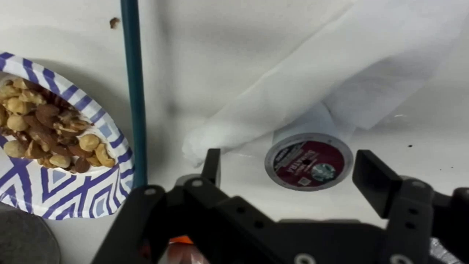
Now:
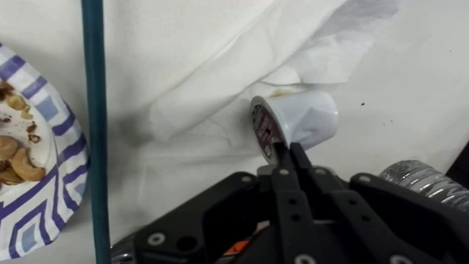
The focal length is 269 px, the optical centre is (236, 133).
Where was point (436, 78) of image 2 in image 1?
out of view
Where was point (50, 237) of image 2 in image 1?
[111, 210]
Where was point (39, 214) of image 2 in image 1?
[107, 192]
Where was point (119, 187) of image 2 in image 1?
[167, 180]
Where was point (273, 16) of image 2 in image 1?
[292, 64]
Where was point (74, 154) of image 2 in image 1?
[123, 161]
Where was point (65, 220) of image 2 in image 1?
[120, 202]
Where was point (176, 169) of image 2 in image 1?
hidden
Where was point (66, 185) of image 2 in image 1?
[121, 180]
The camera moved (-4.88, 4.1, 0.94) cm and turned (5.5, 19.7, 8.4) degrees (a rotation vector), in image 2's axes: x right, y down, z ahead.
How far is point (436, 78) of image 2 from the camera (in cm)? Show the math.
In image 1: out of view, so can't triangulate
Estimated depth ~ 23.0 cm
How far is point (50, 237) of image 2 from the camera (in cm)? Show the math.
In image 1: (111, 210)
Lens distortion: small
Without the rotation = (111, 210) rotated by (-5.5, -19.7, -8.4) degrees = (-18, 296)
Disparity in x = -18 - 50 = -68 px
Pixels from centre = -18 - 236 = -254 px
Depth = (focal length * move right - pixels from centre * move ahead) / disparity = (269 * (-4.88) - (-254) * 0.94) / (-68) = (-1312.72 - (-238.76)) / (-68) = -1073.96 / (-68) = 15.8 cm
